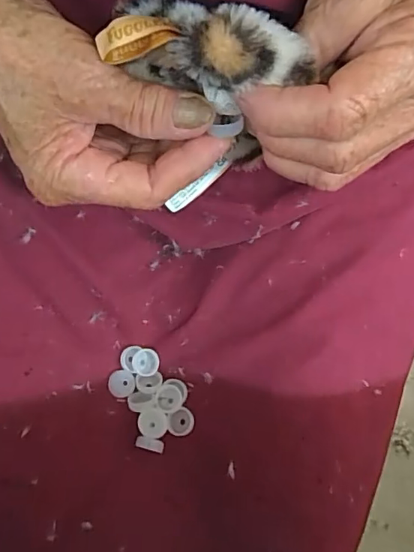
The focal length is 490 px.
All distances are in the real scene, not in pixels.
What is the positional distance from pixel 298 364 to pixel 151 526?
0.400 feet

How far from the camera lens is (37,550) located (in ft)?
0.800

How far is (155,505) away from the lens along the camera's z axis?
0.275 m

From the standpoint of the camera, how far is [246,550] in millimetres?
264

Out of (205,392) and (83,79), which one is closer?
(83,79)

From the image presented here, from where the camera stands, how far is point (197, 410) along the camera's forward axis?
294 millimetres

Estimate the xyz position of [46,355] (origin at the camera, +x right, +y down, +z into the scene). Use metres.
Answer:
(-0.091, 0.045, 0.270)

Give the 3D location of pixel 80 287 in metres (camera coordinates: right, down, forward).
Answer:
(-0.076, 0.007, 0.286)

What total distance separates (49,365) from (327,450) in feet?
0.527

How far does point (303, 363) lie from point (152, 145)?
0.478 feet

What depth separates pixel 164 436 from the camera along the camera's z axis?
287 mm

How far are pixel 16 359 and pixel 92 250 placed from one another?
75 millimetres

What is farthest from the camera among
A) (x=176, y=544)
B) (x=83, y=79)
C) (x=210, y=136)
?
(x=176, y=544)

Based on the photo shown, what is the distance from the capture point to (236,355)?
0.294 meters

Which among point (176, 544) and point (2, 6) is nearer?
point (2, 6)

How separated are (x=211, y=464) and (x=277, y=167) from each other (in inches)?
6.78

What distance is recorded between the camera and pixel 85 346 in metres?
0.287

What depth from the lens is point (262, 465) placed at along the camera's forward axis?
10.78 inches

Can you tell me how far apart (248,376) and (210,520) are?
0.268 ft

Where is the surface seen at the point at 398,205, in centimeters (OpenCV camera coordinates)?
(11.4, -4.2, 29.7)

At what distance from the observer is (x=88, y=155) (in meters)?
0.202

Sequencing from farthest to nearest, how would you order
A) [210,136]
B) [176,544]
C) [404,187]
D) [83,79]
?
[404,187] > [176,544] > [210,136] > [83,79]

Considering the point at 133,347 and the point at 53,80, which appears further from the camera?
the point at 133,347
